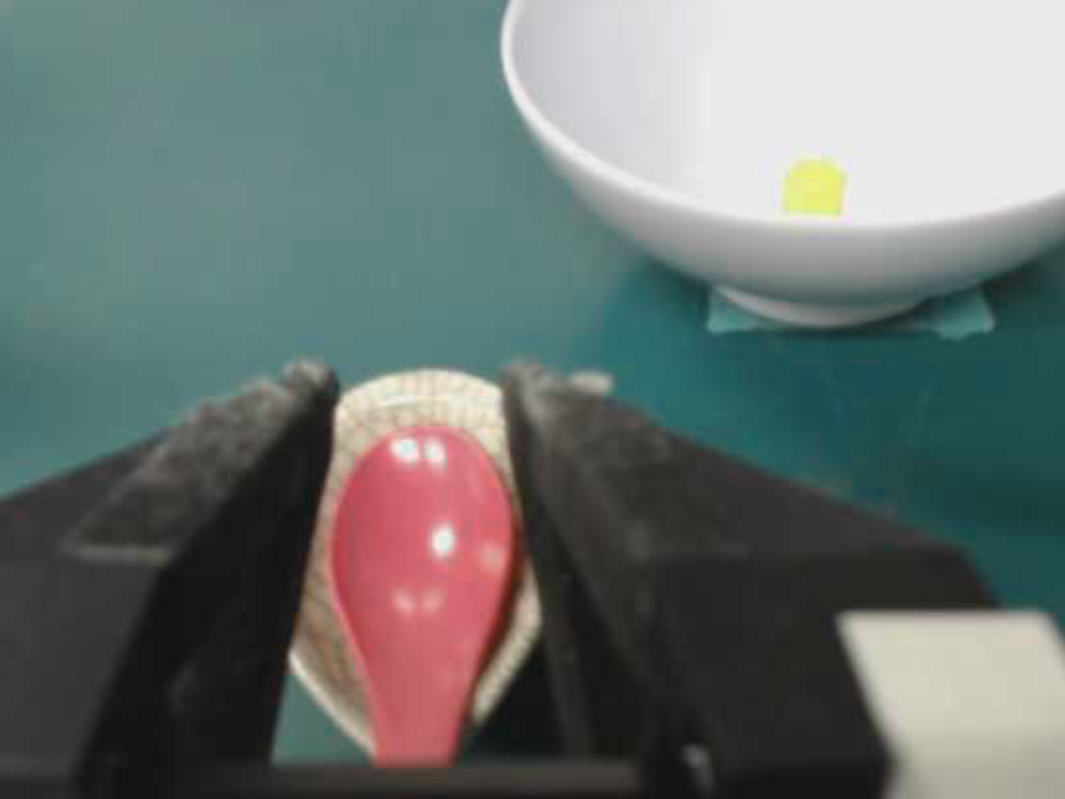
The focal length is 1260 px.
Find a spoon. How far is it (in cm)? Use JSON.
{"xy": [423, 516], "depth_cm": 27.1}
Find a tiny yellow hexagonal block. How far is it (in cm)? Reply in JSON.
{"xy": [817, 179], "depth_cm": 30.0}
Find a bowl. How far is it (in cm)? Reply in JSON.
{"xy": [794, 72], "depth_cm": 35.7}
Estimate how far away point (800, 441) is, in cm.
29.4
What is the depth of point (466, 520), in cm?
26.7
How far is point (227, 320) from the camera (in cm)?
35.1
